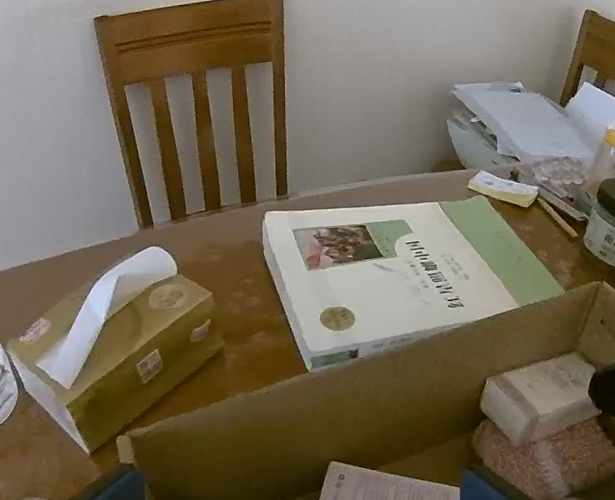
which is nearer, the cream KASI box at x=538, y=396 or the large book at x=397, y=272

the cream KASI box

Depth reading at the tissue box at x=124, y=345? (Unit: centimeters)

33.1 centimeters

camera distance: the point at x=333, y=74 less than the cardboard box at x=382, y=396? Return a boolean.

false

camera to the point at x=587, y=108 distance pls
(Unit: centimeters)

124.0 centimeters

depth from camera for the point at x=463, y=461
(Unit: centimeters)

31.2 centimeters

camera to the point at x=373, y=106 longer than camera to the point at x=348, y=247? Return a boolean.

true

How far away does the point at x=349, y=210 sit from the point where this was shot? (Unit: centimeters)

50.5 centimeters

